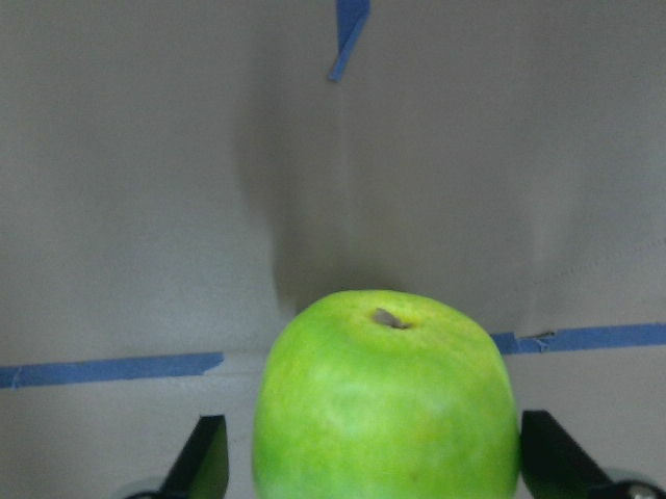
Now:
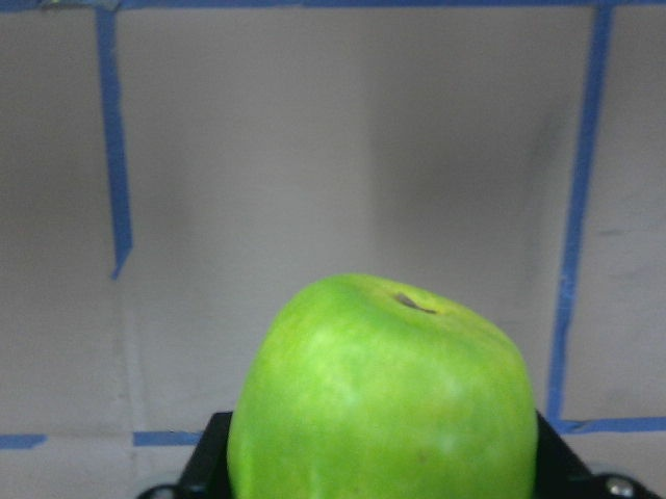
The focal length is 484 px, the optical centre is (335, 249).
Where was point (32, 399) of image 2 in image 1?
[194, 299]
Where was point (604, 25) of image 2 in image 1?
out of view
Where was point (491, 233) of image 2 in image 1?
out of view
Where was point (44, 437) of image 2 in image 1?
[212, 356]
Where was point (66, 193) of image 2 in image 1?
out of view
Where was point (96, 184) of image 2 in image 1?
out of view
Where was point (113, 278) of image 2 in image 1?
[333, 77]
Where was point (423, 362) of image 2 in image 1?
moved
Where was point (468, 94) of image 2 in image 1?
out of view
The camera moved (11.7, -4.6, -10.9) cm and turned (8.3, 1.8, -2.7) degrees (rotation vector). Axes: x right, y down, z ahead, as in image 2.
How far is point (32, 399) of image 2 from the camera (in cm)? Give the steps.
Same point in image 1: (194, 299)
Lens distortion: small
Corrected for the turn = (194, 299) rotated by (-8.3, -1.8, 2.7) degrees = (170, 365)
Shift in x = 170 − 32 = 138 px
Pixels from centre = 170 − 335 = -165 px
Depth = (focal length × move right − pixels from centre × move ahead) / shift = (484 × 11.7 − (-165) × (-10.9)) / 138 = (5662.8 − 1798.5) / 138 = 3864.3 / 138 = 28.0 cm
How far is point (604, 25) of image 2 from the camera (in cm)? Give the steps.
Same point in image 1: out of view, so can't triangulate
Depth by eye ≈ 23.9 cm
